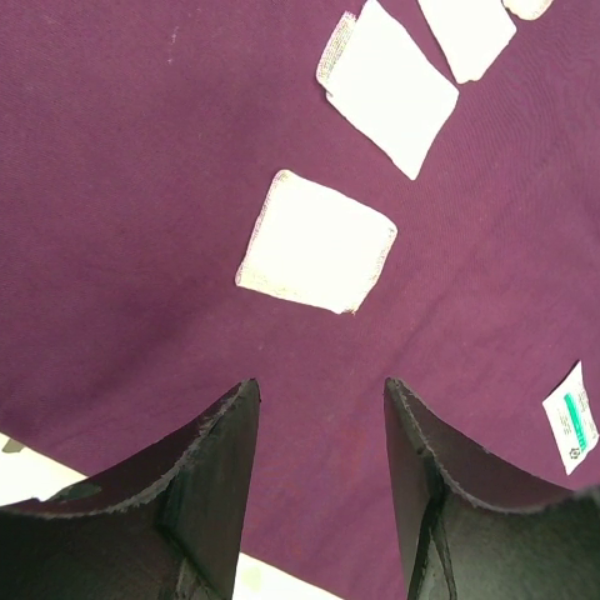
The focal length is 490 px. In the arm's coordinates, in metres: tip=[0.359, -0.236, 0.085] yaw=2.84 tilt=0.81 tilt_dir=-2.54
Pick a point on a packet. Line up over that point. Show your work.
Packet: at (570, 416)
Going straight down, the gripper lands at: (237, 329)
Gap right in the image ≈ 0.270 m
Gap up in the image ≈ -0.115 m
Image right, in the arm's axes = (cos(yaw), sin(yaw)) = (cos(2.84), sin(2.84)) = (-0.955, 0.297)
Image up, in the arm's axes = (-sin(yaw), cos(yaw)) = (-0.297, -0.955)
Move = gap right × image right + gap up × image up = 0.270 × (-0.955, 0.297) + (-0.115) × (-0.297, -0.955) = (-0.224, 0.190) m
Goal = tip + move = (0.359, -0.236) + (-0.224, 0.190) = (0.135, -0.046) m
Length of the move = √((-0.224)² + 0.190²) = 0.294 m
Lined up already (within 0.02 m)? 0.294 ≥ 0.02, so no
